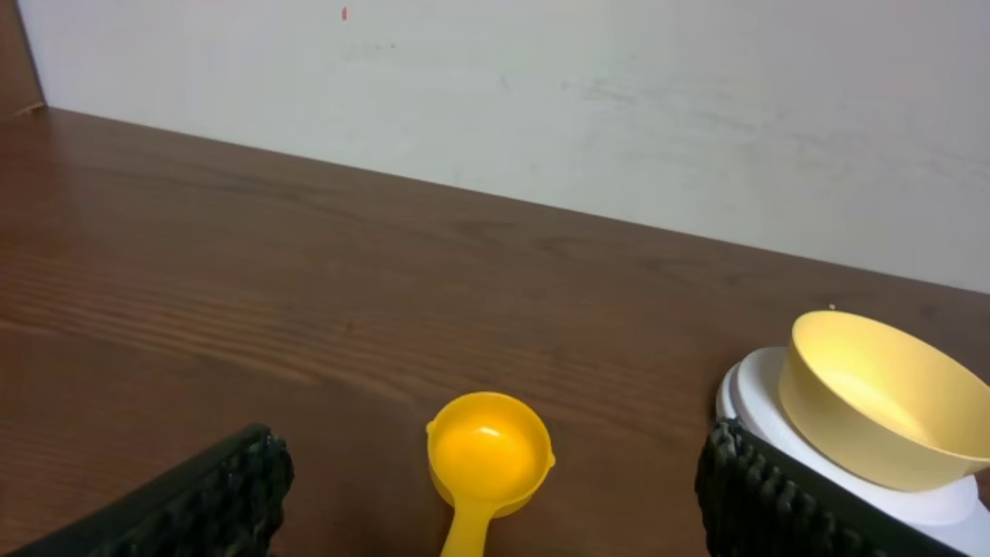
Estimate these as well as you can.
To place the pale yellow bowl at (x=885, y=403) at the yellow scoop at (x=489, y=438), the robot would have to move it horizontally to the left in the image.
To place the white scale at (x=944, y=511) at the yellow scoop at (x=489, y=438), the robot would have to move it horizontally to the left in the image.
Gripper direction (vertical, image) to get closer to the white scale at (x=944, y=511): down.
